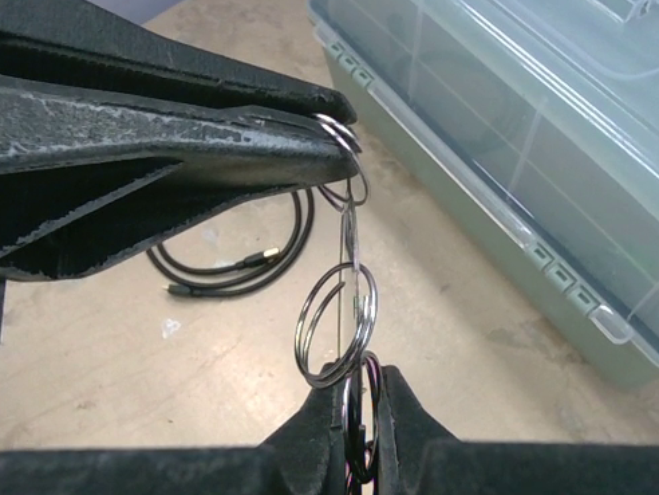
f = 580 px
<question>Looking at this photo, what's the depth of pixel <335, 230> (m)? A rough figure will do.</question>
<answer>0.53 m.</answer>
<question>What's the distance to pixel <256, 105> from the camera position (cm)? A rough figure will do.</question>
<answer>12 cm.</answer>
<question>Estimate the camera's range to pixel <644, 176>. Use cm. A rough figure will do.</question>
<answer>29 cm.</answer>
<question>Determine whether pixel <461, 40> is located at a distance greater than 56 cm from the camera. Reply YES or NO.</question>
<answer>NO.</answer>
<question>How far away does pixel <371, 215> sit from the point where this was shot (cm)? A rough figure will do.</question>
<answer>53 cm.</answer>
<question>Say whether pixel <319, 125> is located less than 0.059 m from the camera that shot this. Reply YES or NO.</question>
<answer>NO.</answer>
